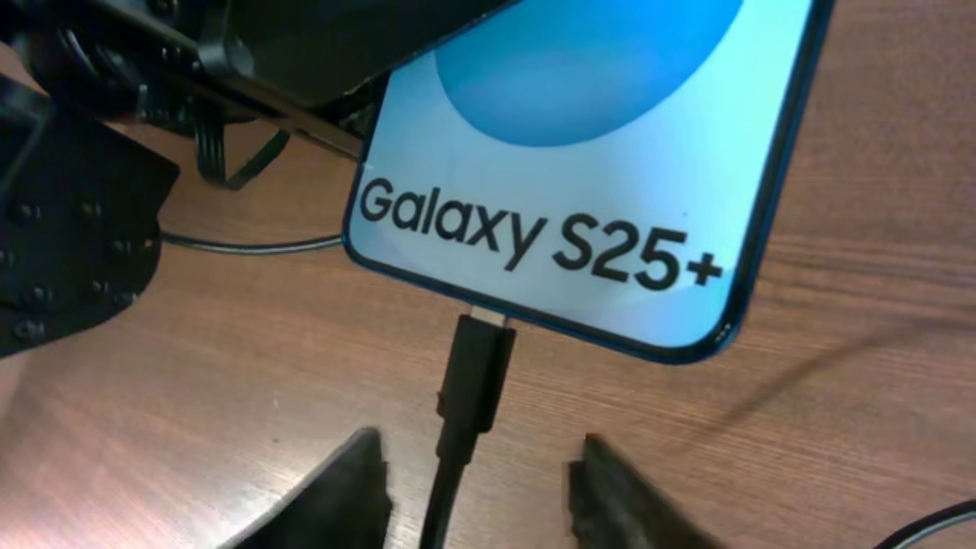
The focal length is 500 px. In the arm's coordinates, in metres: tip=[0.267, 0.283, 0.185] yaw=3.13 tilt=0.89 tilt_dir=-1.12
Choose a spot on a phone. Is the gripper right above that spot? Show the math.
Phone: pixel (571, 176)
Going straight down, the gripper lands at: (482, 455)
Error right in the picture ≈ 0.029 m
Error up in the picture ≈ 0.041 m
Picture right, in the arm's axes = (cos(yaw), sin(yaw)) = (cos(3.13), sin(3.13)) = (-1.000, 0.012)
Picture up, in the arm's axes = (-sin(yaw), cos(yaw)) = (-0.012, -1.000)
Move = error right × picture right + error up × picture up = 0.029 × (-1.000, 0.012) + 0.041 × (-0.012, -1.000) = (-0.029, -0.041) m
Goal = tip + move = (0.267, 0.283) + (-0.029, -0.041) = (0.238, 0.242) m
Distance to move = √((-0.029)² + (-0.041)²) = 0.050 m
Lined up (within 0.02 m)? 0.050 ≥ 0.02, so no
